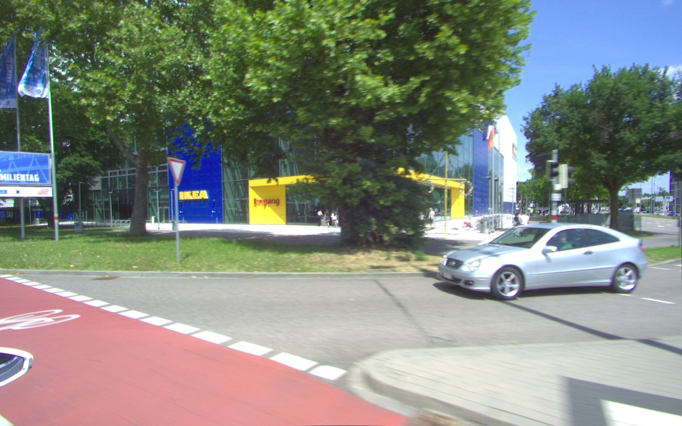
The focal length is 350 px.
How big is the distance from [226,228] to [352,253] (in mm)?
26703

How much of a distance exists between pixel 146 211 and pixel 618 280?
74.1ft

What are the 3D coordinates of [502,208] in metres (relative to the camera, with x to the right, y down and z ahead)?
(15.06, -1.01, 32.69)

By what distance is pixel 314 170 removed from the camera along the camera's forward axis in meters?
12.5

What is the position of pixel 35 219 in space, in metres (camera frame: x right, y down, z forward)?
(-53.51, 0.07, 60.94)

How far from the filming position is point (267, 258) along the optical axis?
35.2 feet

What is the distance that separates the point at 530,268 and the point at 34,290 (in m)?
10.1

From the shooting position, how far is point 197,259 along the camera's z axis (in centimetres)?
1072

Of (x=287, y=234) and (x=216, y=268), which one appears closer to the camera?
(x=216, y=268)

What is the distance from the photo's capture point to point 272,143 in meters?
14.6

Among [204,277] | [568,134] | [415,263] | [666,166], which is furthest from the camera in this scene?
[568,134]

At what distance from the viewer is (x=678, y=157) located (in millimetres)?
18301

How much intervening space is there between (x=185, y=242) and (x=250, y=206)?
2632 centimetres

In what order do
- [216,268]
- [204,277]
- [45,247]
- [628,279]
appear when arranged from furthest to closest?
[45,247] > [216,268] > [204,277] > [628,279]

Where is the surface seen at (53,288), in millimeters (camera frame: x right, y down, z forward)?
(-6208, 1431, 7505)

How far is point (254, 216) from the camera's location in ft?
136

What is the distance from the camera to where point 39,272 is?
31.6 ft

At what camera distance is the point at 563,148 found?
76.5ft

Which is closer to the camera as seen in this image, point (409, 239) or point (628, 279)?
point (628, 279)

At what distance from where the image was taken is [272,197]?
133 feet

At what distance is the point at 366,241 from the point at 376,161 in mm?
2845

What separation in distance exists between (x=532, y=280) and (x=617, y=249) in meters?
2.01

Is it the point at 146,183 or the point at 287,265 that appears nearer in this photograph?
the point at 287,265
